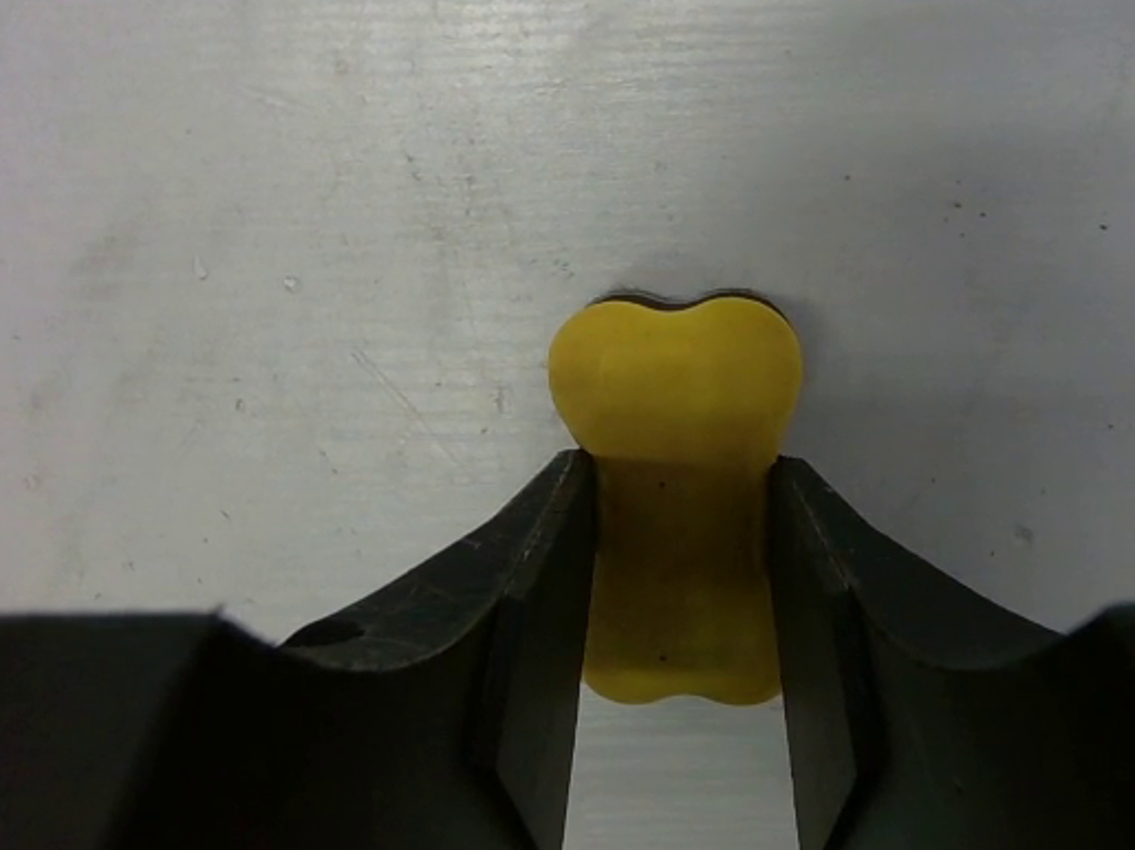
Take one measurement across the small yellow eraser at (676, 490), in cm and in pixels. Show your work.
Real size ~ 6.4 cm
Edge pixels: (676, 304), (676, 694)
Size in pixels = 694 - 304 = 390 px
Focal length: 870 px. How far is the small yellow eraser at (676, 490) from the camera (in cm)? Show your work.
Distance = focal length * real size / size in pixels = 870 * 6.4 / 390 = 14.3 cm
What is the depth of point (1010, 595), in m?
0.160
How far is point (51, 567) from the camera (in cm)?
17.7
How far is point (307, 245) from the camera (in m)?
0.154
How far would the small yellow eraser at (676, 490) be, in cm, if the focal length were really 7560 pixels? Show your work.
Distance = focal length * real size / size in pixels = 7560 * 6.4 / 390 = 124.1 cm
